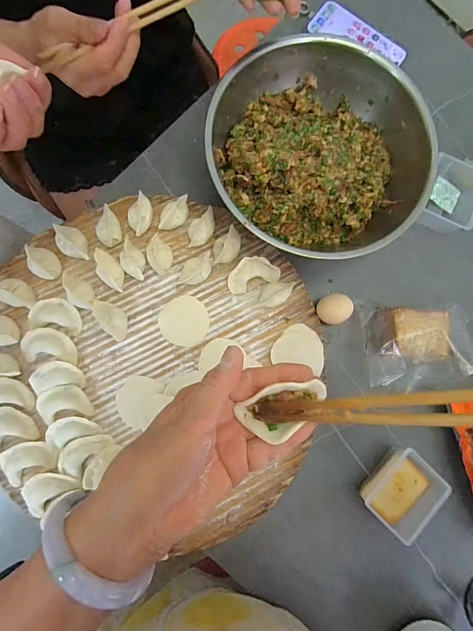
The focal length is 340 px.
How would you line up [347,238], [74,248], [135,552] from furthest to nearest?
[347,238]
[74,248]
[135,552]

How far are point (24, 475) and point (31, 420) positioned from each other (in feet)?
0.211

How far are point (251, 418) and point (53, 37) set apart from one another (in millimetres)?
389

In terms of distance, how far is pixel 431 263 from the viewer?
469 mm

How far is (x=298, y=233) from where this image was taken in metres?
0.457

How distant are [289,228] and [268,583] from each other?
44.7cm

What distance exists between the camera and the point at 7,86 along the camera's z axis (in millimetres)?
196

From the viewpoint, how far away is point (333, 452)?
1.478 ft

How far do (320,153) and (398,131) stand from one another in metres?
0.110

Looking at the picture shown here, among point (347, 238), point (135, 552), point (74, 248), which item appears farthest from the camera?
point (347, 238)

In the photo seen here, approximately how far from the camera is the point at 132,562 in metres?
0.183

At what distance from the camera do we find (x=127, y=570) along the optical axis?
183mm

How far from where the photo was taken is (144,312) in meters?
0.427

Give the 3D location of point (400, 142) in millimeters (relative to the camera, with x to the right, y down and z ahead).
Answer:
(213, -223, 437)

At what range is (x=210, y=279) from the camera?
1.438 feet

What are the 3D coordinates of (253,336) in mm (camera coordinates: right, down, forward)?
(21, 28, 437)

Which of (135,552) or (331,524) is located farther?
(331,524)

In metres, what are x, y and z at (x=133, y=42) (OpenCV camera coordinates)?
(-0.099, -0.264, 0.326)

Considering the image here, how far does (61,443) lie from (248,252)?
326 mm

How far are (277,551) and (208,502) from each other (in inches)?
11.65

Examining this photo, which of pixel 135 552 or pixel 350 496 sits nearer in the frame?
pixel 135 552

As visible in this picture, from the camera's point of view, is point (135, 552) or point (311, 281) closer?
point (135, 552)

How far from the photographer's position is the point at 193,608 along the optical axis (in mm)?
380
